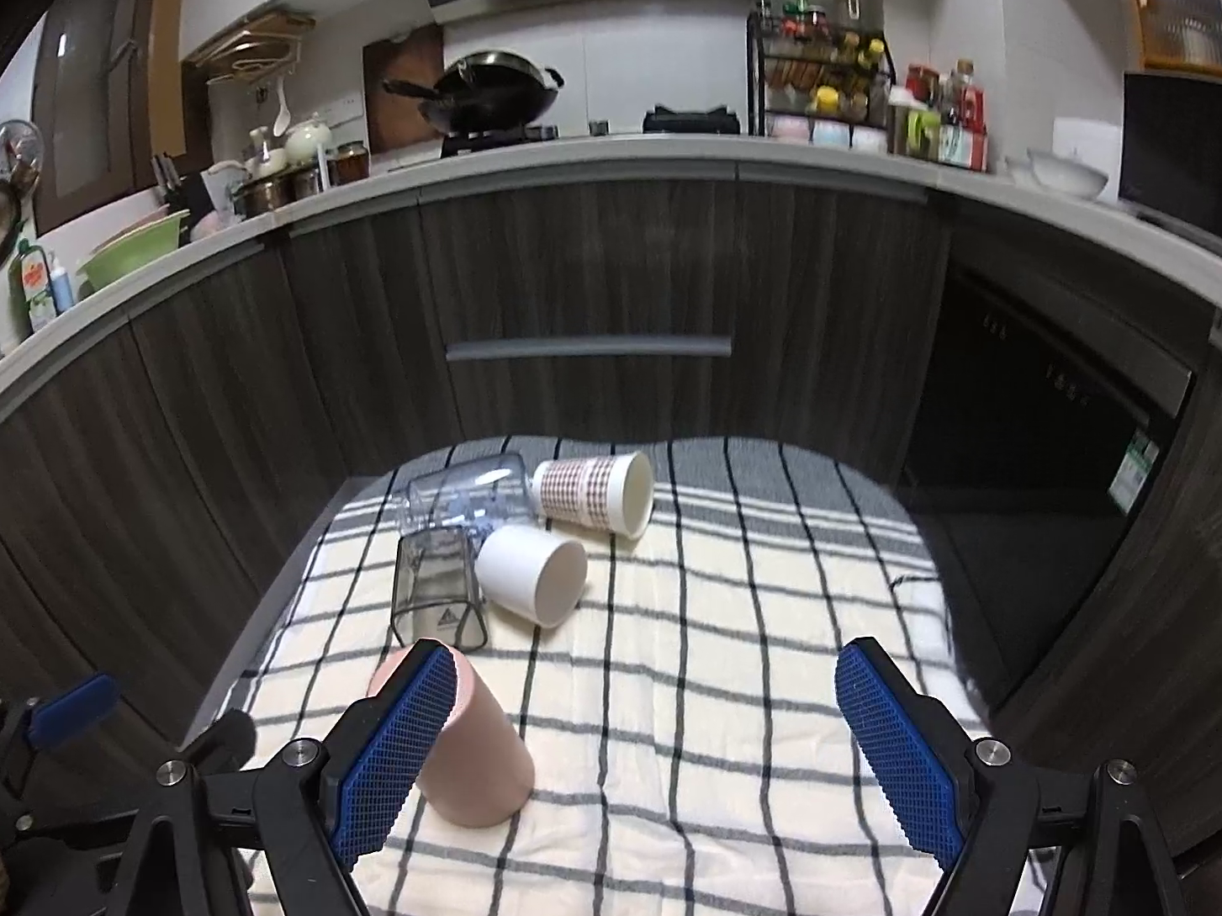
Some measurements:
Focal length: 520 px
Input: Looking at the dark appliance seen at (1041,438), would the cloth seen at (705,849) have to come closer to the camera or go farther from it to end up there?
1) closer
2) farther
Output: 2
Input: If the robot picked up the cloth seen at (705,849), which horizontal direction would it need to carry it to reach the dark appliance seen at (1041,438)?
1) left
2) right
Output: 2
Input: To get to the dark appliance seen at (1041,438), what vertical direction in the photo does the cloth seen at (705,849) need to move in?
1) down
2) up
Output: 2
